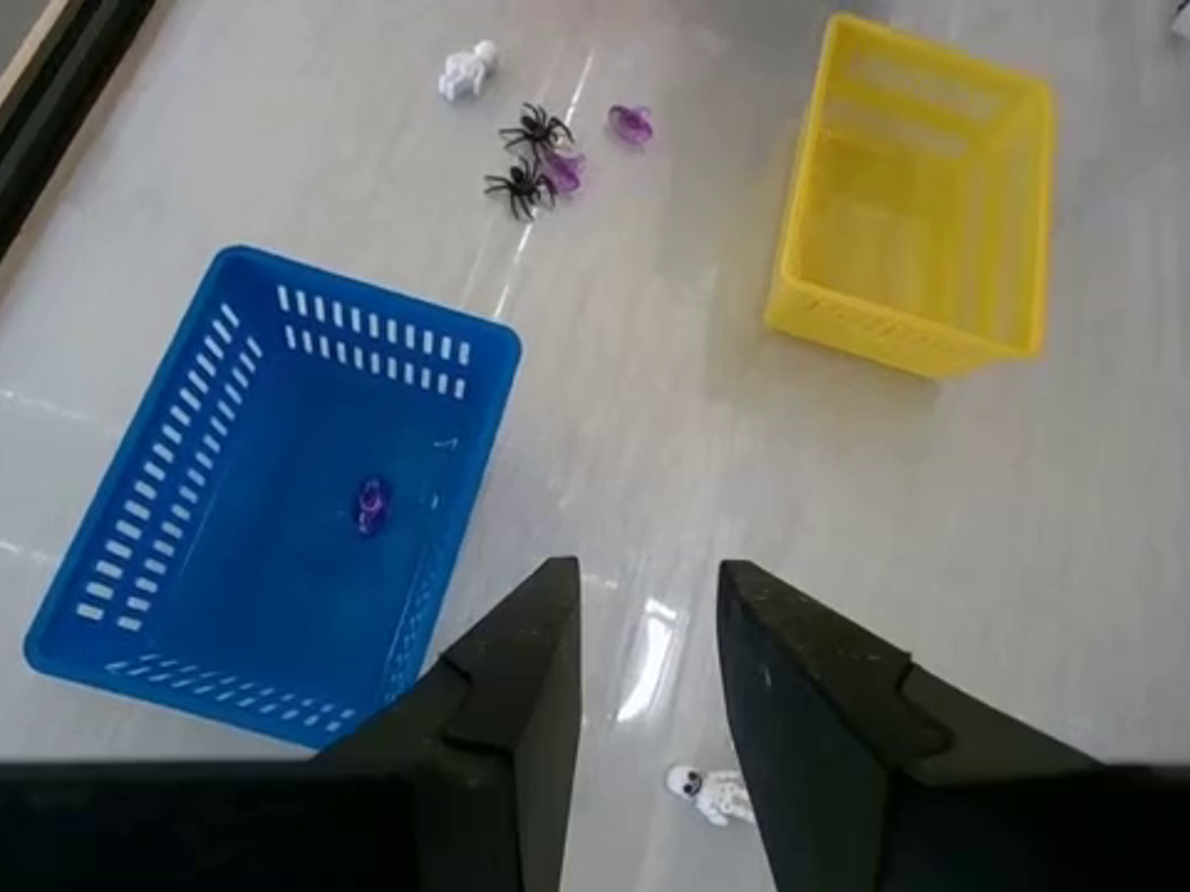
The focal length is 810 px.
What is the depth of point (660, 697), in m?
0.315
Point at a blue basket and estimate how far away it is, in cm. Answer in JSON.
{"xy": [234, 610], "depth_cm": 29.8}
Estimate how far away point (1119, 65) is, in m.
0.467
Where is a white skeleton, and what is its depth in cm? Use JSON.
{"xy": [712, 789], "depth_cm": 30.3}
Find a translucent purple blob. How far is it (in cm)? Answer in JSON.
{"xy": [630, 120], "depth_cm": 39.7}
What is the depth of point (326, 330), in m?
0.312
